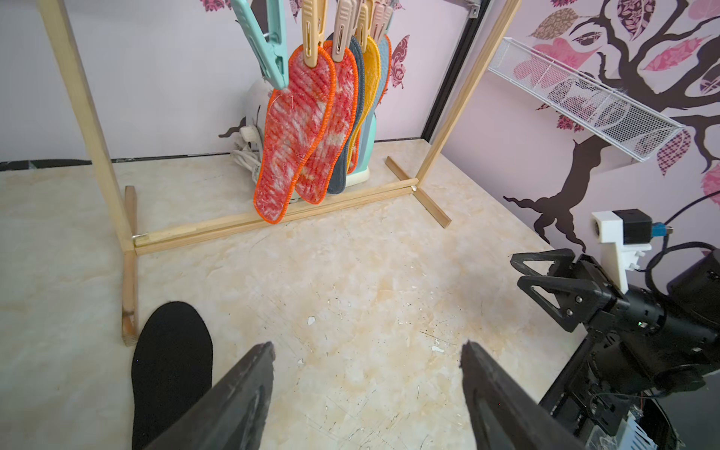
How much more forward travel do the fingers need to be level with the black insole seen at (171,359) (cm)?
Approx. 13.3 centimetres
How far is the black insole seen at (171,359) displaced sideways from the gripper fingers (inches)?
9.0 inches left
